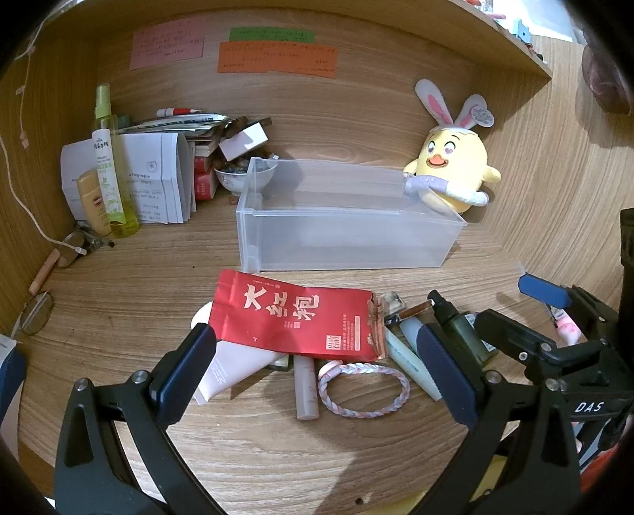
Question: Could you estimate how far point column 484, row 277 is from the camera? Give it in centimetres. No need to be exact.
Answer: 30

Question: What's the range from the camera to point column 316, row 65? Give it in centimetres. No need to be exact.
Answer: 33

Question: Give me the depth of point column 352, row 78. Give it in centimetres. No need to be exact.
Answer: 36

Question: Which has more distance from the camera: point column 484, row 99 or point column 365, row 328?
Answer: point column 484, row 99

